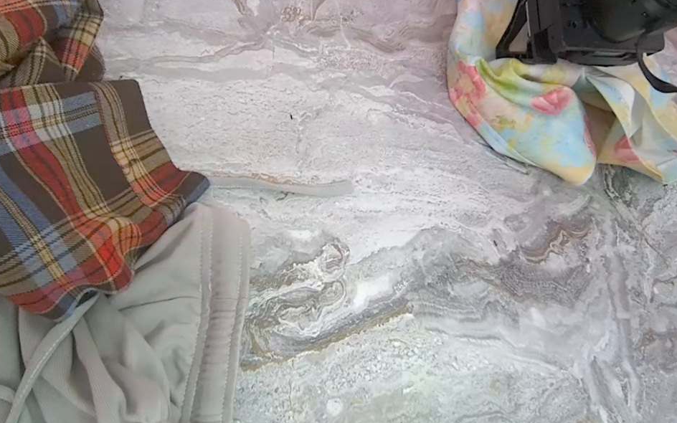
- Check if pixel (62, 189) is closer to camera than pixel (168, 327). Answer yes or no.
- Yes
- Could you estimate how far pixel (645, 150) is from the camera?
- 467 millimetres
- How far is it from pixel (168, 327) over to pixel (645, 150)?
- 444 millimetres
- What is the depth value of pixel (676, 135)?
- 474 millimetres
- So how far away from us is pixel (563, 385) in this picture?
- 371 millimetres
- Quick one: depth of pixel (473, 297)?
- 382 millimetres
